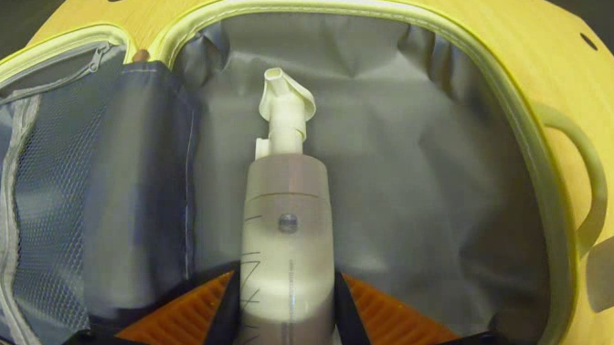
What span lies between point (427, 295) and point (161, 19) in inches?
14.84

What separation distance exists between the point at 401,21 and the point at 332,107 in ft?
0.300

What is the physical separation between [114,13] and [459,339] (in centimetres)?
45.7

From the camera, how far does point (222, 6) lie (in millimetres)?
169

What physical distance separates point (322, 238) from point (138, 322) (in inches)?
3.58

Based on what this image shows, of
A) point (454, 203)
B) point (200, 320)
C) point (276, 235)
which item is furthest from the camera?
point (454, 203)

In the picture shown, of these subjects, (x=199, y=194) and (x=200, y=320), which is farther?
(x=199, y=194)

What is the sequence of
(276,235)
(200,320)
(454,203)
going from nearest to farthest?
1. (200,320)
2. (276,235)
3. (454,203)

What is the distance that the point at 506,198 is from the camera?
154mm

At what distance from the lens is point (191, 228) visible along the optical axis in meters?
0.155

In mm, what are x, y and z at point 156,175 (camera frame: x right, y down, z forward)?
(-70, 2, 124)

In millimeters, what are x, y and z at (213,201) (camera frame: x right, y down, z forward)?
(-56, 20, 168)

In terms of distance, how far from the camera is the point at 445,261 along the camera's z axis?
161 millimetres

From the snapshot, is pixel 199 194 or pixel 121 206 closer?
pixel 121 206

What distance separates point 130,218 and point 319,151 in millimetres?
123

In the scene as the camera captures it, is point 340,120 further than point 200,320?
Yes

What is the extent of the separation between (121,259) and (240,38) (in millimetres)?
187

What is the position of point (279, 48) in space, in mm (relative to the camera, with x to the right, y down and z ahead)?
(-20, -107, 205)

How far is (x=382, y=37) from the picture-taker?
0.193 meters

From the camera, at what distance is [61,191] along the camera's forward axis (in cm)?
12.9

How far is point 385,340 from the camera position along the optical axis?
84mm

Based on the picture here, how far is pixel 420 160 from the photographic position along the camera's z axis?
0.189 metres

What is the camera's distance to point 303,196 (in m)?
0.139
